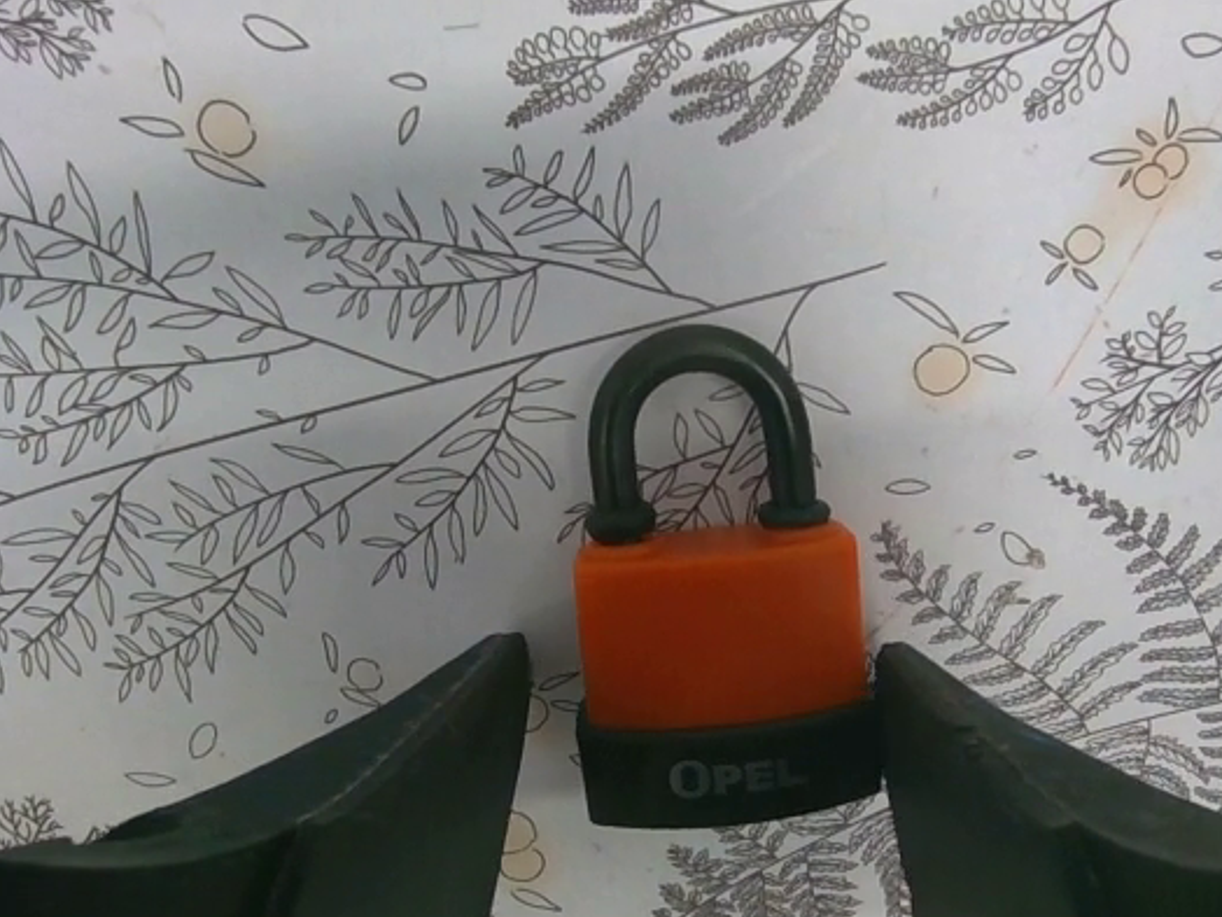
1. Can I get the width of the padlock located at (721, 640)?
4.0cm
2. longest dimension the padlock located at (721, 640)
7.2cm
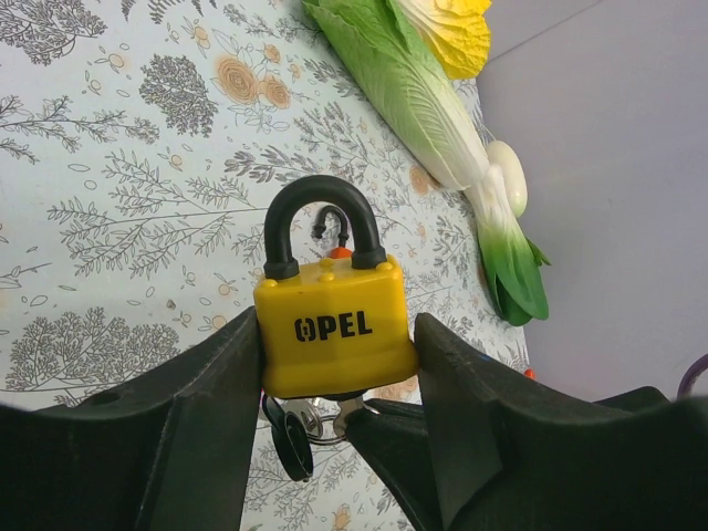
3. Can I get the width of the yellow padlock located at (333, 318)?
4.3cm
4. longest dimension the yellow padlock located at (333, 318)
6.3cm
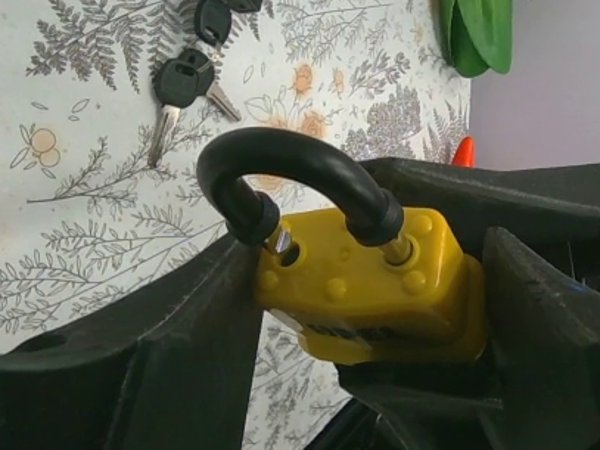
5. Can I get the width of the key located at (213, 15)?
2.0cm
